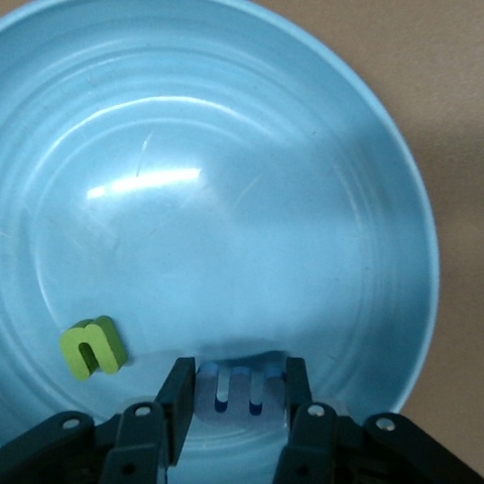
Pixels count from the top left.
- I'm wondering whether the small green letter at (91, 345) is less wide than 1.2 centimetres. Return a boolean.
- false
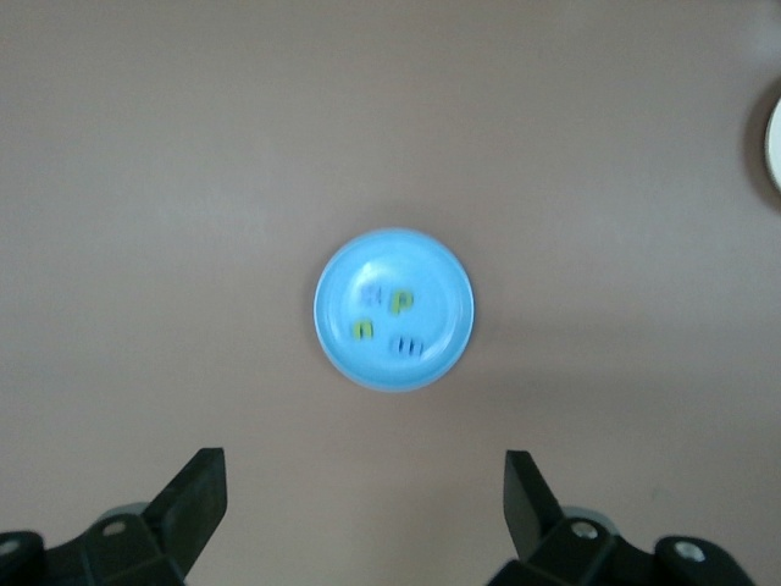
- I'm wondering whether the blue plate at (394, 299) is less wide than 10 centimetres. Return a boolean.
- false
